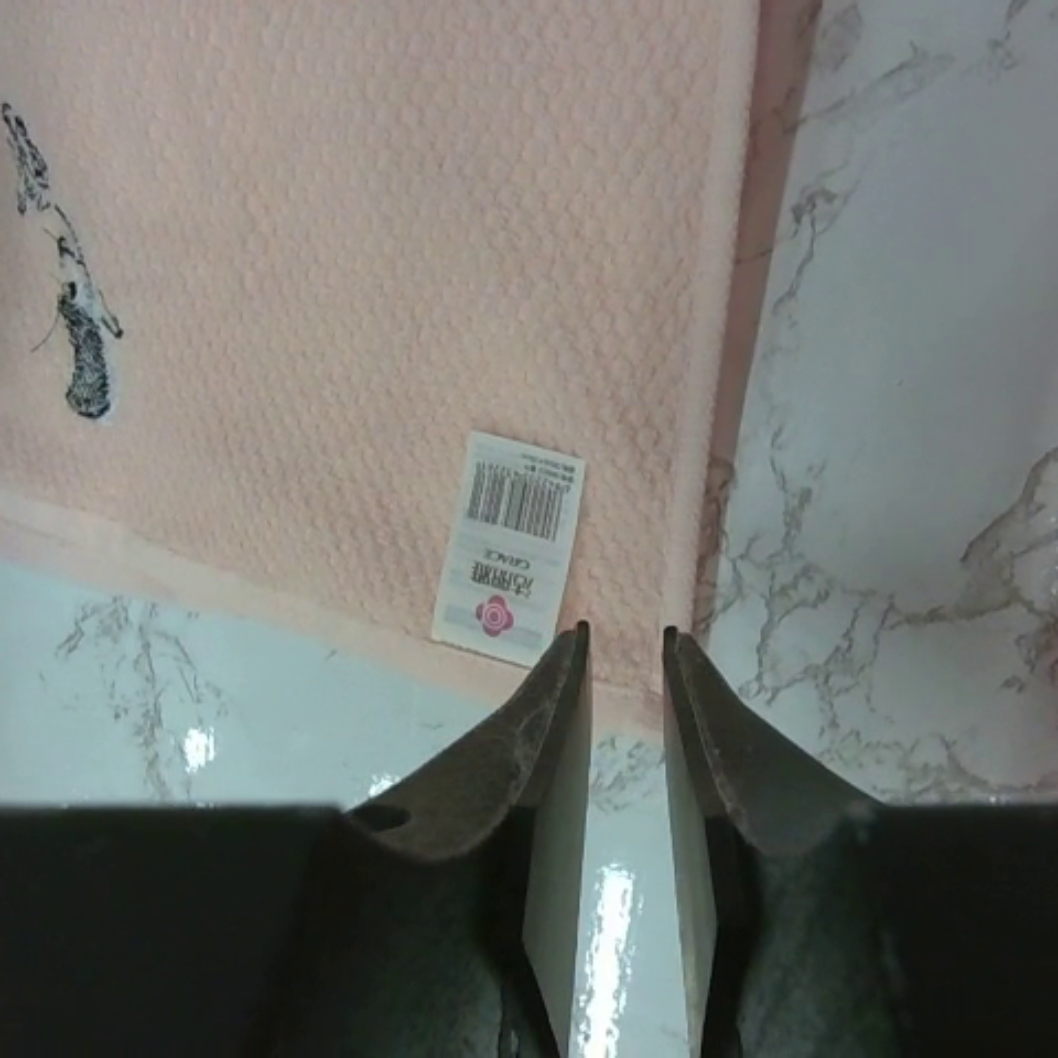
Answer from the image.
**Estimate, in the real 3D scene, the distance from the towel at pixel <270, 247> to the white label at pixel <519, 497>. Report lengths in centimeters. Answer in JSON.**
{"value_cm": 9.1}

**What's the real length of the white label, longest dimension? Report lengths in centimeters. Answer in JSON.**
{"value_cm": 5.3}

